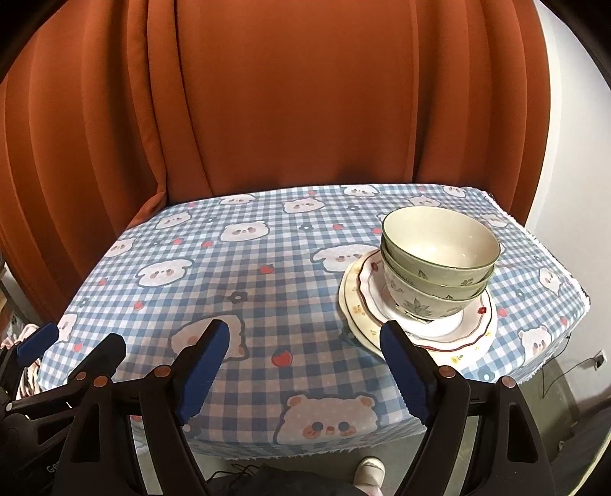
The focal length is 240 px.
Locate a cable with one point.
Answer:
(573, 367)

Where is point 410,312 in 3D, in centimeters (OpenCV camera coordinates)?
(10.5, 5.0, 21.2)

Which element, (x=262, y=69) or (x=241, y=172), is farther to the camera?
(x=241, y=172)

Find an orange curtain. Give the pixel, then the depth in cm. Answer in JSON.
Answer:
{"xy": [306, 95], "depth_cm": 46.8}

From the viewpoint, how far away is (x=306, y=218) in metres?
0.50

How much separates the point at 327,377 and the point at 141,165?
738 millimetres

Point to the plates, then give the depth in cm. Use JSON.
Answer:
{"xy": [367, 305], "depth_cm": 23.6}

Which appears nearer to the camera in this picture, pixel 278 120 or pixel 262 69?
pixel 262 69

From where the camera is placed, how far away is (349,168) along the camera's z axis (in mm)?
615

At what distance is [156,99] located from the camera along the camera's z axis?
38.1 centimetres

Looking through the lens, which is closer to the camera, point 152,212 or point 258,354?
point 258,354

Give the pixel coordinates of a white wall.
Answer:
[565,183]

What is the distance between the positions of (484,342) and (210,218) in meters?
0.56

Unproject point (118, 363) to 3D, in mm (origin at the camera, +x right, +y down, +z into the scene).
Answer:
(-110, 60, 97)

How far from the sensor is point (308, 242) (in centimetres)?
41.9

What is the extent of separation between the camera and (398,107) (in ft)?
1.60

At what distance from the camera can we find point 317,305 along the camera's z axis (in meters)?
0.30

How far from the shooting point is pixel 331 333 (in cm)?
26.7

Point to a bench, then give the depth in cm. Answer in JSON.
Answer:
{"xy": [248, 290], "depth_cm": 32.7}

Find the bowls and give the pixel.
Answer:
(439, 263)

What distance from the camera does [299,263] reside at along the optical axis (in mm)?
374

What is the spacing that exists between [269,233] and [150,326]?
0.27 meters

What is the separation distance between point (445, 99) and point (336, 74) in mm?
334
